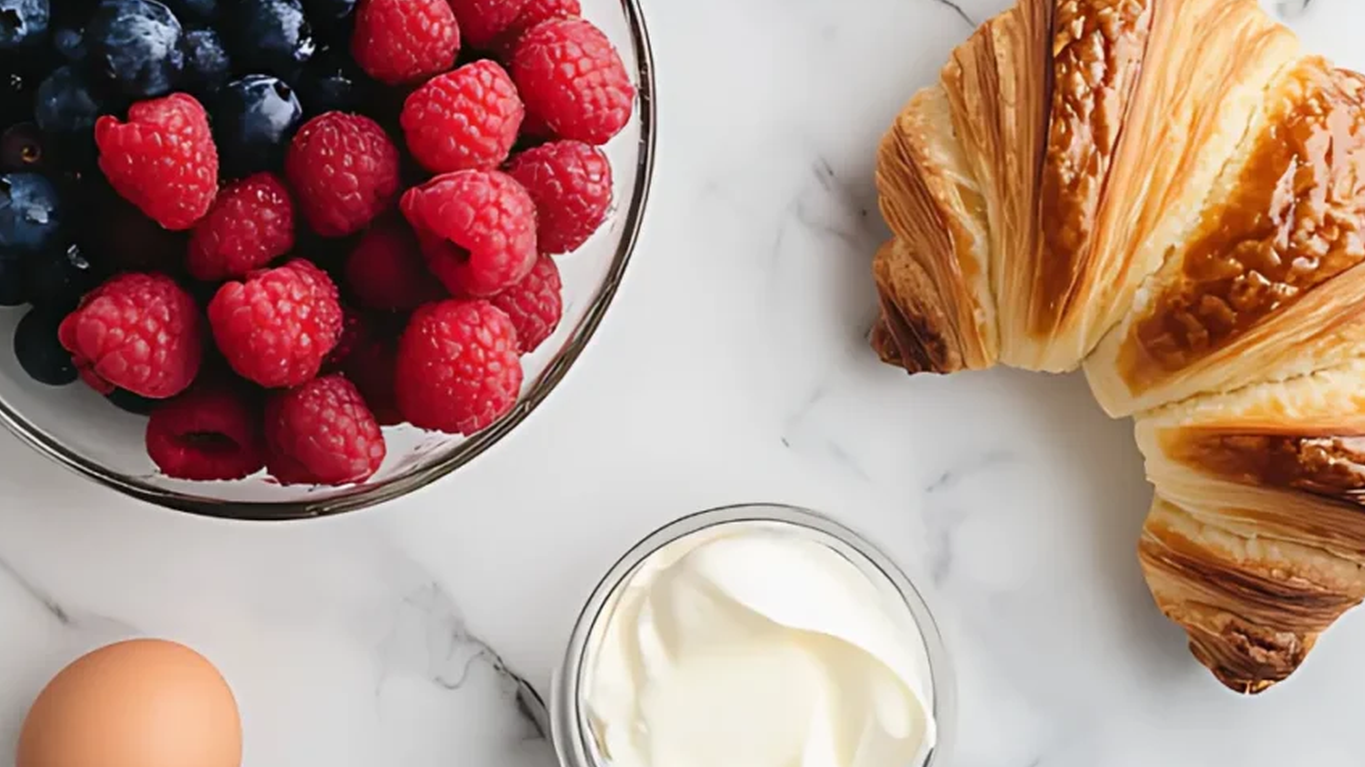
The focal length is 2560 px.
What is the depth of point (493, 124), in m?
0.41
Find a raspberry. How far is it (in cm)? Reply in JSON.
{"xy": [136, 337], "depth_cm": 40.5}
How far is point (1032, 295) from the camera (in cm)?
48.2
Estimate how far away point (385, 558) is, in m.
0.50
